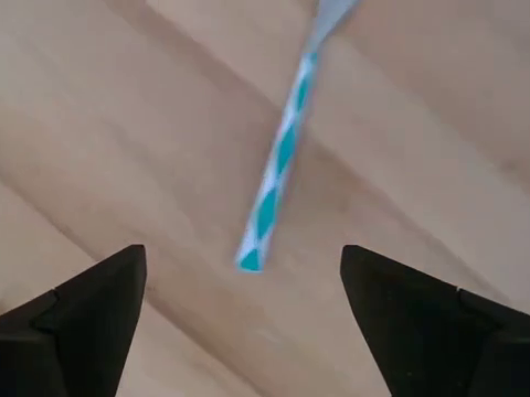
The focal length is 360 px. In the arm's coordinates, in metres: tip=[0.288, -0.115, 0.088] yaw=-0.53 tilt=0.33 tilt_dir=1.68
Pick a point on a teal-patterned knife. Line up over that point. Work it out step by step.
Teal-patterned knife: at (273, 192)
Spot straight below the gripper: (264, 223)
Error right in the image ≈ 0.005 m
Error up in the image ≈ 0.017 m
Image right, in the arm's axes = (cos(yaw), sin(yaw)) = (cos(-0.53), sin(-0.53)) = (0.863, -0.506)
Image up, in the arm's axes = (-sin(yaw), cos(yaw)) = (0.506, 0.863)
Move = error right × image right + error up × image up = 0.005 × (0.863, -0.506) + 0.017 × (0.506, 0.863) = (0.013, 0.012) m
Target = tip + move = (0.288, -0.115) + (0.013, 0.012) = (0.301, -0.103) m
Distance to move = √(0.013² + 0.012²) = 0.018 m
Lined up before moving (within 0.02 m)? 0.018 < 0.02, so yes
